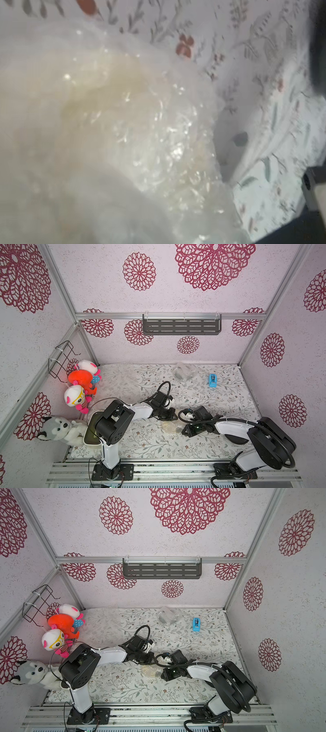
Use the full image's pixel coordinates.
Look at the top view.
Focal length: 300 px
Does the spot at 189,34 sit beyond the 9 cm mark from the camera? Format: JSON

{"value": true}

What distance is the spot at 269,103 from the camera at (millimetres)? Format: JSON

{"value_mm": 264}

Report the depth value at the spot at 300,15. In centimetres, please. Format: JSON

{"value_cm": 28.2}

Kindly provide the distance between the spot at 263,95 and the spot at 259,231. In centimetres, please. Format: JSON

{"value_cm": 11.7}

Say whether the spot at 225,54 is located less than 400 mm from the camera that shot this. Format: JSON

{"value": true}

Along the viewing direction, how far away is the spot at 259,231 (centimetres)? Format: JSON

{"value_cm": 29.2}

